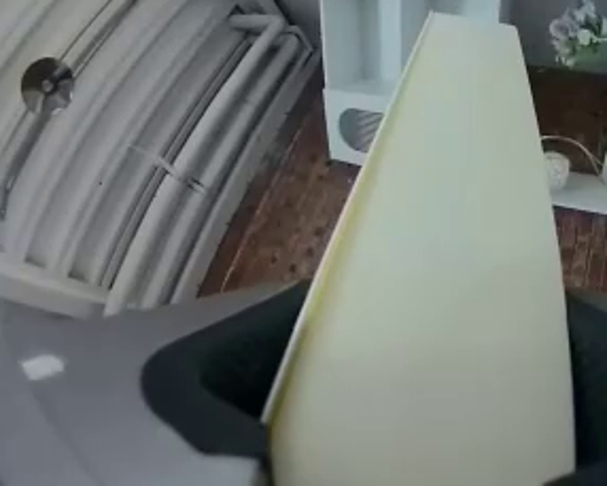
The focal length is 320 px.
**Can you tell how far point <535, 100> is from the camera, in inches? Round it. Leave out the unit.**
42

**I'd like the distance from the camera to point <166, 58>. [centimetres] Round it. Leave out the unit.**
159

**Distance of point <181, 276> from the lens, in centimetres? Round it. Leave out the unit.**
175

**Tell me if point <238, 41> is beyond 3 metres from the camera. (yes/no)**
No.

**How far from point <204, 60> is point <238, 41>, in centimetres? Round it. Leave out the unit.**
26

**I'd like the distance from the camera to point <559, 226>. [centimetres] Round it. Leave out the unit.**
96

